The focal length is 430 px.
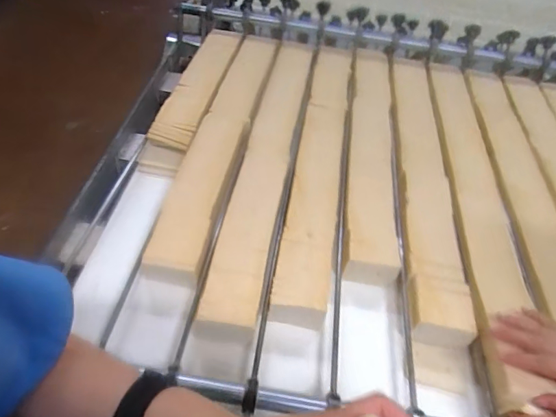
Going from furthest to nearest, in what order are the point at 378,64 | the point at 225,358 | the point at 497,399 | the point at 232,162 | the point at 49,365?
the point at 378,64, the point at 232,162, the point at 225,358, the point at 497,399, the point at 49,365

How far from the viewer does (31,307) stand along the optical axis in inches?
12.01

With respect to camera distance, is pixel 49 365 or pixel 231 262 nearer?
pixel 49 365

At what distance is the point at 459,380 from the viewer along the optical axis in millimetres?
569

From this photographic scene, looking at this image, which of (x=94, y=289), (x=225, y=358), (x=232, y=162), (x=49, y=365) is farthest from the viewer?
(x=232, y=162)

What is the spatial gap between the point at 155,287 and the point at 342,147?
417 millimetres

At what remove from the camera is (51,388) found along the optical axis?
1.097 ft

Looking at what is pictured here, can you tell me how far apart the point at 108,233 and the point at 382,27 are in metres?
0.853

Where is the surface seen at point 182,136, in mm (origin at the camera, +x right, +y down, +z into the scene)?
(-174, -132, 780)

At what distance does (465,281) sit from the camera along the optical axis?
0.621 metres

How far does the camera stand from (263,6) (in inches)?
47.02

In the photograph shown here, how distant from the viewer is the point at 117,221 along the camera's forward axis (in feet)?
2.227

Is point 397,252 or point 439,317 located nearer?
point 439,317

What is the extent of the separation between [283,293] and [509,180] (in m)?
0.484

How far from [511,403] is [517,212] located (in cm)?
35.6

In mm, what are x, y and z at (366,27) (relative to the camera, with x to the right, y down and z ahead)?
(225, -461, 1101)

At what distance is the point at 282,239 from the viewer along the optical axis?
2.077ft

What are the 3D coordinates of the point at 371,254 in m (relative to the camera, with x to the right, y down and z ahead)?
(0.137, 0.067, 0.633)

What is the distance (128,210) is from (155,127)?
17.3 centimetres

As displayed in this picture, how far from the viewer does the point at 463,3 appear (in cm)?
136.5

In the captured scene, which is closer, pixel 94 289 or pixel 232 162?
pixel 94 289

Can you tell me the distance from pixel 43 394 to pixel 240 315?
0.812 ft

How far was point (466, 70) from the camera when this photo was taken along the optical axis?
39.78 inches
